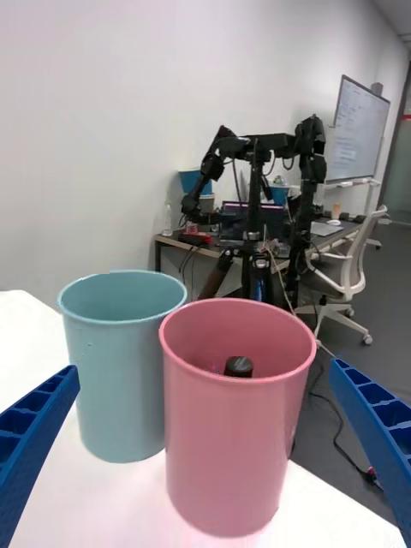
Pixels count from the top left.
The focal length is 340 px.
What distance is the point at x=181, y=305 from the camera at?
0.41 m
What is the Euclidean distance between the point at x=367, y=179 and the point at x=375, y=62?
1.45 m
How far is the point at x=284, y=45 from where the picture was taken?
2.53 m
